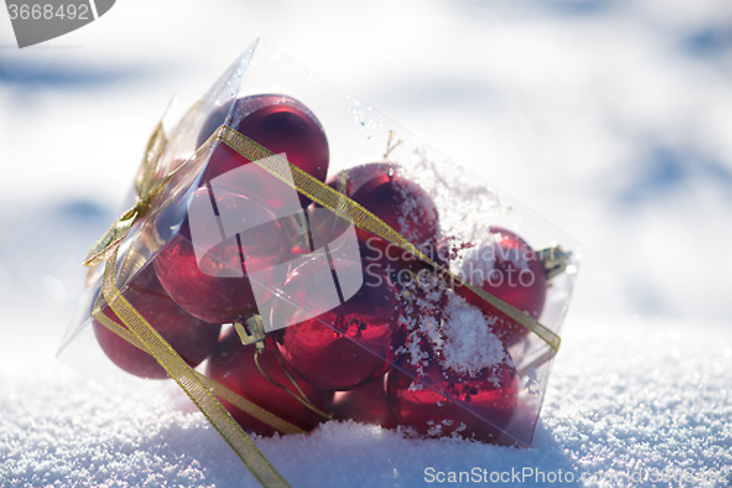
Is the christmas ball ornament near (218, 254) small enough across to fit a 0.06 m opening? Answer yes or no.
yes
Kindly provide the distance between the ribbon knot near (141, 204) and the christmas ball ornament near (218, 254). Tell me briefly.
~0.044 m
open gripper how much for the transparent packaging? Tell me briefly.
0.105 m
